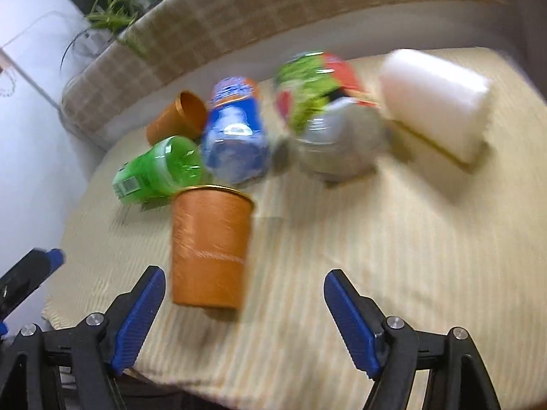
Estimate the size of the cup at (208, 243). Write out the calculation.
Real size ≈ 8.7 cm
Edge pixels: (202, 307), (215, 185)
Size in pixels = √((215 - 202)² + (307 - 185)²) = 123 px
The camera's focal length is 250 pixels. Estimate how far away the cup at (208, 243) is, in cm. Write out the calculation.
Depth = focal length × real size / size in pixels = 250 × 8.7 / 123 = 17.7 cm
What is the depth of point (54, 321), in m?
0.315
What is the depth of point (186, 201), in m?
0.184
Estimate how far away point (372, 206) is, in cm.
18.0
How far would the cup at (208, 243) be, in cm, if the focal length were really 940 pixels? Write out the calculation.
Depth = focal length × real size / size in pixels = 940 × 8.7 / 123 = 66.5 cm
